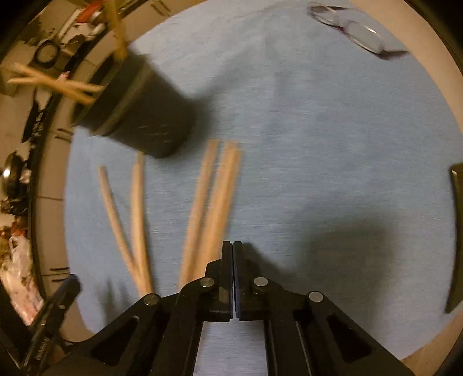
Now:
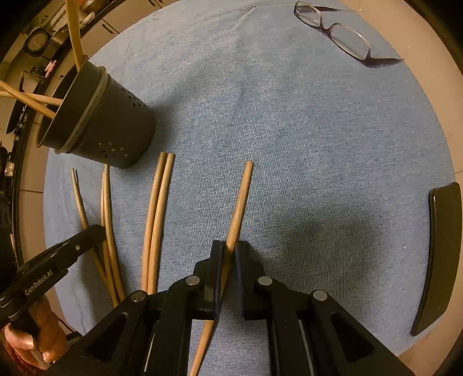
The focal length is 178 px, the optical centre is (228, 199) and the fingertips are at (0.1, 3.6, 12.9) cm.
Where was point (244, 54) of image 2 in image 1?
[275, 50]
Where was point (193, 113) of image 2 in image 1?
[233, 102]
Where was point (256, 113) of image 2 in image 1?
[293, 101]
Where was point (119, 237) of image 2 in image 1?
[157, 228]
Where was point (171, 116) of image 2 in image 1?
[211, 105]
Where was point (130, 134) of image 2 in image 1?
[173, 121]
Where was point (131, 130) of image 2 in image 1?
[174, 117]
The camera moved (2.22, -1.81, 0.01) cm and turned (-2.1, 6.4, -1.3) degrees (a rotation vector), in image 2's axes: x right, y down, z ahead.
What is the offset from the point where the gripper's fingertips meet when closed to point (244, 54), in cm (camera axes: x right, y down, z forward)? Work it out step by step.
Match in image 1: (275, 50)
Lens distortion: too large to triangulate
Estimated depth ≈ 13.8 cm
Right of the camera ≈ 1.6 cm
Down from the camera ≈ -15.0 cm
From the fingertips = (right, down, depth) − fingertips = (1.6, -15.0, 13.8) − (0.1, 3.6, 12.9) = (1.5, -18.6, 0.9) cm
Between the fingers? no
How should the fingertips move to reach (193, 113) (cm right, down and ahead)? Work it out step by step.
Match in image 1: (233, 102)
Lens distortion: too large to triangulate
Estimated depth ≈ 14.5 cm
Right of the camera ≈ -3.2 cm
Down from the camera ≈ -7.8 cm
From the fingertips = (right, down, depth) − fingertips = (-3.2, -7.8, 14.5) − (0.1, 3.6, 12.9) = (-3.3, -11.4, 1.6) cm
Between the fingers? no
